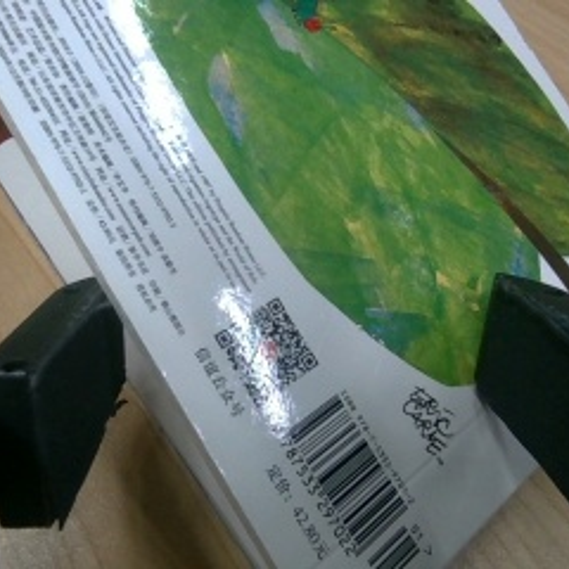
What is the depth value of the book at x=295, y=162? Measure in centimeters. 10.4 cm.
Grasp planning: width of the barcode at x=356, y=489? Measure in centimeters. 1.2 cm.
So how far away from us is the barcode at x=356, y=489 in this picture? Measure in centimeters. 9.3 cm.
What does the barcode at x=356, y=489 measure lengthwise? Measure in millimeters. 25 mm.
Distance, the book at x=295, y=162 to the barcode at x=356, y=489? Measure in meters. 0.064 m.
